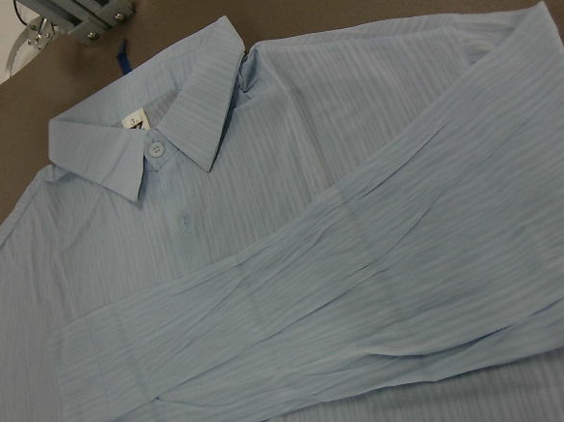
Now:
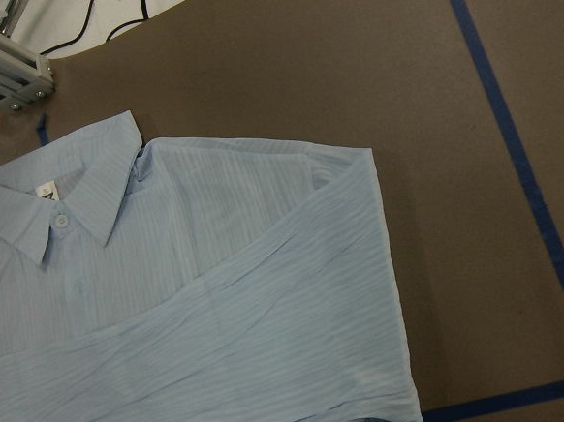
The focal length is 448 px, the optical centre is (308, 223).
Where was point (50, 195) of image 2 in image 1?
[140, 124]
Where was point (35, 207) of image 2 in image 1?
[123, 140]
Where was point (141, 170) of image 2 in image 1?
[246, 79]
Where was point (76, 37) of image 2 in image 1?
out of view
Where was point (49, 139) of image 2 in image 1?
[132, 66]
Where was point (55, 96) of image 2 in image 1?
[135, 18]
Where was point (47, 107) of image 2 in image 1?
[126, 32]
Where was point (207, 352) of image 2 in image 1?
[353, 271]
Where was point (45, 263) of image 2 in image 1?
[140, 199]
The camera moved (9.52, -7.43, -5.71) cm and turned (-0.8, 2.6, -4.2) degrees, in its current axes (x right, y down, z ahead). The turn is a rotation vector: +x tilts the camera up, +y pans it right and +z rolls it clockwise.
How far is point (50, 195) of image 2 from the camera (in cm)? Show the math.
Match in image 1: (140, 124)
Lens distortion: small
Without the rotation = (140, 124) rotated by (0.8, -2.6, 4.2) degrees = (124, 103)
Shift in y = 103 - 195 = -92 px
Pixels from centre = 103 - 223 = -120 px
Depth = (focal length * move down - pixels from centre * move ahead) / shift = (448 * (-7.43) - (-120) * (-5.71)) / (-92) = (-3328.64 - 685.2) / (-92) = -4013.84 / (-92) = 43.6 cm
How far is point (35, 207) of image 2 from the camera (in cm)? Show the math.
Match in image 1: (123, 140)
Lens distortion: small
Without the rotation = (123, 140) rotated by (0.8, -2.6, 4.2) degrees = (105, 117)
Shift in y = 117 - 207 = -90 px
Pixels from centre = 117 - 223 = -106 px
Depth = (focal length * move down - pixels from centre * move ahead) / shift = (448 * (-7.43) - (-106) * (-5.71)) / (-90) = (-3328.64 - 605.26) / (-90) = -3933.9 / (-90) = 43.7 cm
